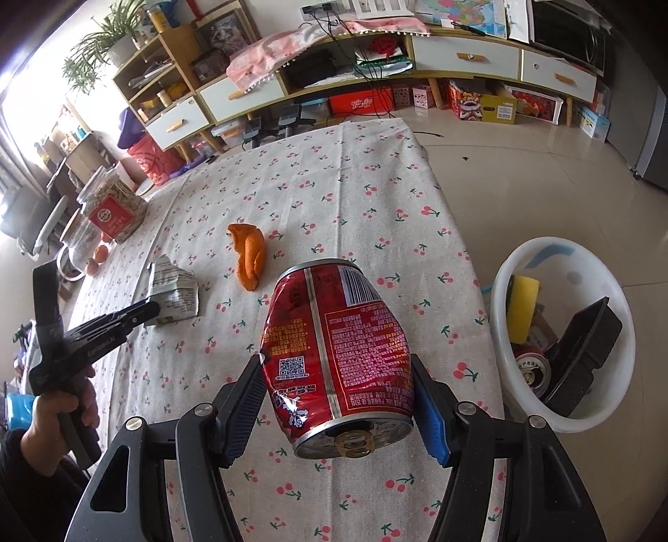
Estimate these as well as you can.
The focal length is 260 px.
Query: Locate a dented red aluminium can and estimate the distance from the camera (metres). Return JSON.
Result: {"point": [338, 355], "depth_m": 0.093}
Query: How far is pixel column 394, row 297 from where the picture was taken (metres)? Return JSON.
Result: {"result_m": 0.196}
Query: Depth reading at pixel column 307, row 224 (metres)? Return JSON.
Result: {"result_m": 0.254}
